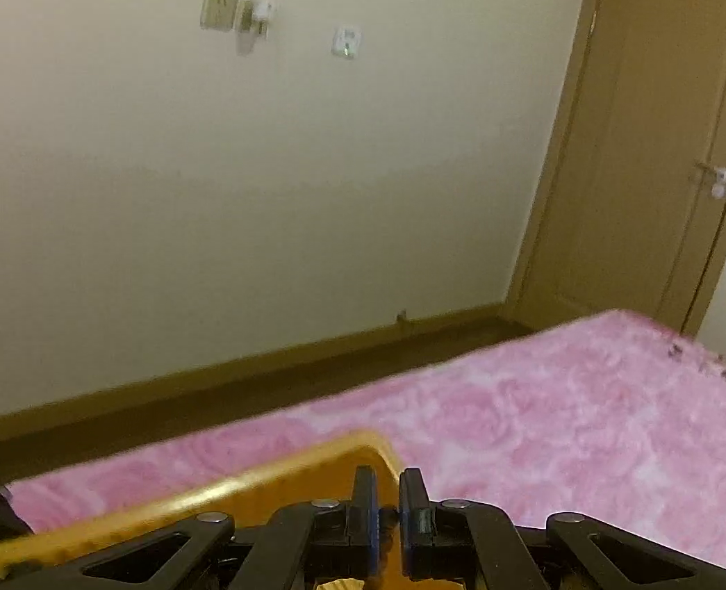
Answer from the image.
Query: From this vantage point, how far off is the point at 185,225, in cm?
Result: 126.2 cm
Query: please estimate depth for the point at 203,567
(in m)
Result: 0.070 m
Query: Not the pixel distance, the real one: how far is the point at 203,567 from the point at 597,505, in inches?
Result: 21.0 in
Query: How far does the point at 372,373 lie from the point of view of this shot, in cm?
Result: 178.3 cm
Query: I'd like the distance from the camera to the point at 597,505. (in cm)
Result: 48.7 cm
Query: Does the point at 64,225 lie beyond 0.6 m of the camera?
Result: yes
